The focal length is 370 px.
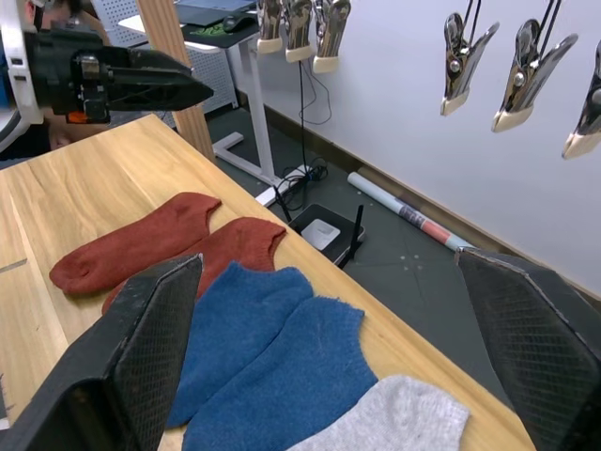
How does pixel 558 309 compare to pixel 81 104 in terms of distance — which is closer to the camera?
pixel 558 309

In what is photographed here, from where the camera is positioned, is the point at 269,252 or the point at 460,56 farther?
the point at 269,252

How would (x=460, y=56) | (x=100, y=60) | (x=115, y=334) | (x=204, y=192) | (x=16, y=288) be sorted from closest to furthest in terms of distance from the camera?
1. (x=115, y=334)
2. (x=460, y=56)
3. (x=100, y=60)
4. (x=16, y=288)
5. (x=204, y=192)

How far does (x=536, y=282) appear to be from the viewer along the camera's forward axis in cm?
7.1

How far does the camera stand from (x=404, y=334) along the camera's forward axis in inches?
12.35

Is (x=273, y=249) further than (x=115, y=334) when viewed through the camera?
Yes

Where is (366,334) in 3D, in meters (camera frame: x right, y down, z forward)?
(0.057, 0.097, 0.315)

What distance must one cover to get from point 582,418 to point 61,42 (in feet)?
0.995

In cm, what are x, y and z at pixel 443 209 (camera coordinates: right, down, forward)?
(45.6, -3.9, 116.4)

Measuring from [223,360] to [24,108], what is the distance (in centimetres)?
22.6

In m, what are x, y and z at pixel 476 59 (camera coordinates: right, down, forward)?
(0.095, -0.088, 0.196)

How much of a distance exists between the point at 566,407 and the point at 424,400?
23.2 cm

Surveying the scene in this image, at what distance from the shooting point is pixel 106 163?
1.801 feet

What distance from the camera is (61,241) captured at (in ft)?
1.401

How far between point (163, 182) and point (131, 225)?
0.094 m

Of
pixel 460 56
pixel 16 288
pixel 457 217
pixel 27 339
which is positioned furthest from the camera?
pixel 457 217

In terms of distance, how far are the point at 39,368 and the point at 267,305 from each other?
20.1 cm

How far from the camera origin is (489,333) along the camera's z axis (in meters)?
0.086

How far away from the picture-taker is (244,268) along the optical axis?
1.150ft

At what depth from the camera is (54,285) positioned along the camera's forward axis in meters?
0.361

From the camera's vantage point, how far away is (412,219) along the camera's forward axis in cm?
120.2

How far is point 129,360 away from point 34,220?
0.506 m

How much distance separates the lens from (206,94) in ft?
0.907
